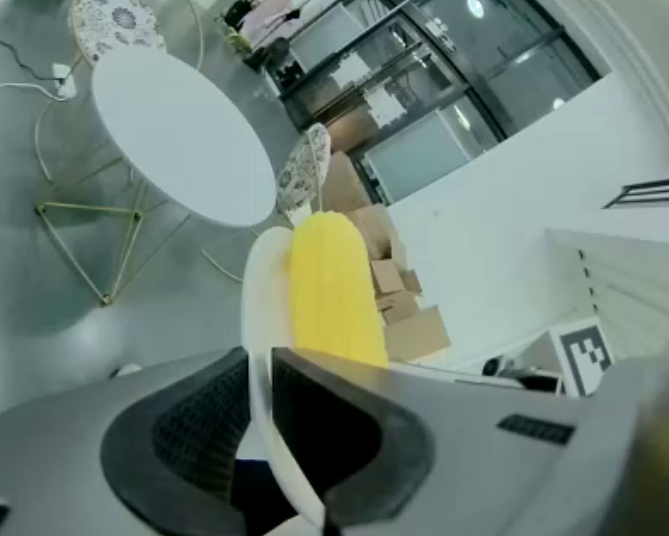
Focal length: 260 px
Does the point at (378,288) lie farther from the camera than the point at (48,215)?
Yes
distance from camera to the corn at pixel (331,290)?
About 14.2 centimeters
Quick sanity check: the point at (276,159) more than 500 centimeters out from the camera?
No
nearer the camera? the table at pixel (182,138) or the point at (436,242)
The table at pixel (182,138)
Tell me how far into the scene the point at (491,305) sits, measured from the camera.
About 328.4 centimeters
What's farther from the viewpoint: the point at (208,364) or the point at (167,222)?
The point at (167,222)
what's the real distance the corn at pixel (331,290) to the point at (276,159)
About 282.3 centimeters
